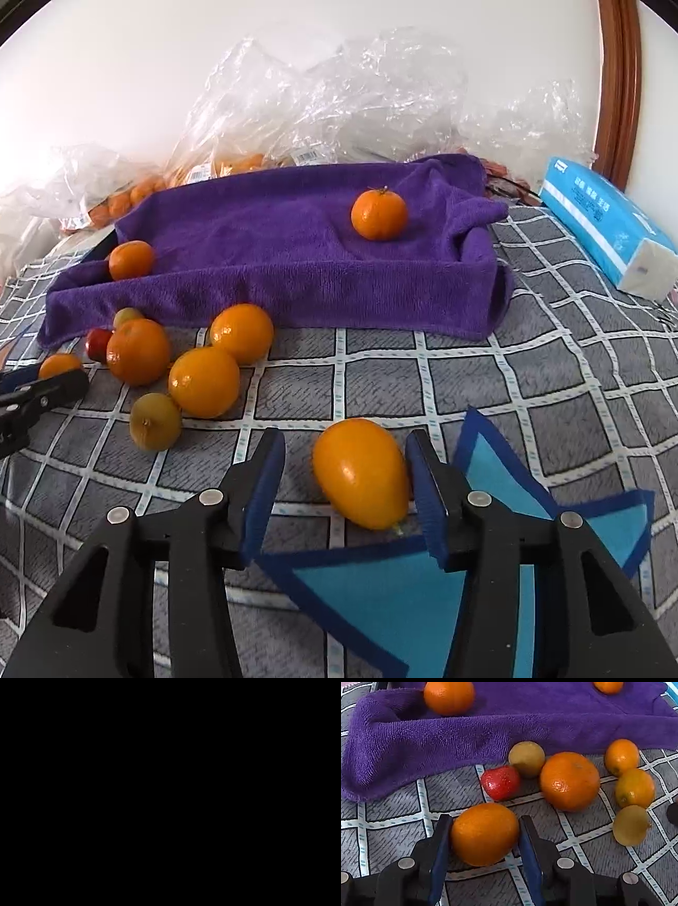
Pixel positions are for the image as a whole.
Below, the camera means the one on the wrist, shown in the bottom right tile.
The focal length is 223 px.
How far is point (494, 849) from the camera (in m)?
0.10
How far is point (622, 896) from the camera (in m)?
0.06
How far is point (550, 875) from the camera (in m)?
0.07
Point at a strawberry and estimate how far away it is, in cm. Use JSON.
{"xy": [500, 782], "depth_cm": 12.7}
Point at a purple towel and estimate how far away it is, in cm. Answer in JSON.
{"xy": [525, 702], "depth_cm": 20.7}
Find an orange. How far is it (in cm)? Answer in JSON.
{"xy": [484, 834], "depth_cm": 10.1}
